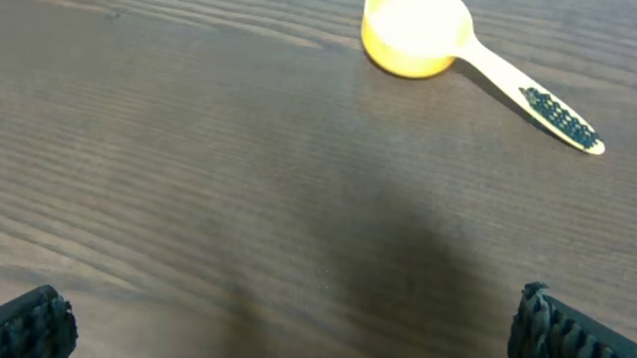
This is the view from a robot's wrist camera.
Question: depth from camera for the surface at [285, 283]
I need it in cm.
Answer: about 21.1 centimeters

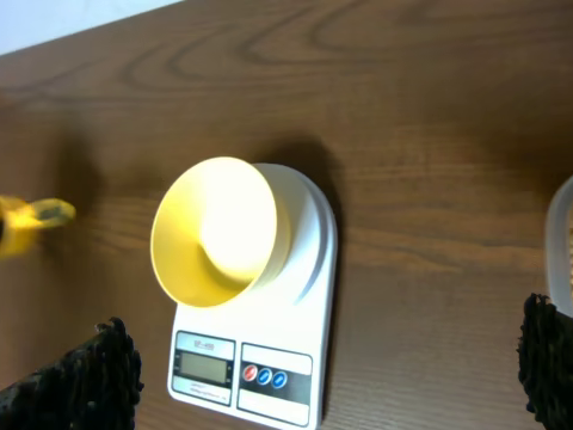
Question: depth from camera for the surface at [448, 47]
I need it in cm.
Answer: about 33.9 centimeters

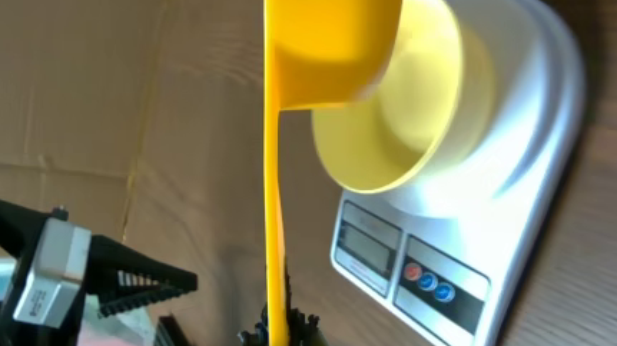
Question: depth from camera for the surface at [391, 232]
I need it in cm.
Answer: about 33.6 centimeters

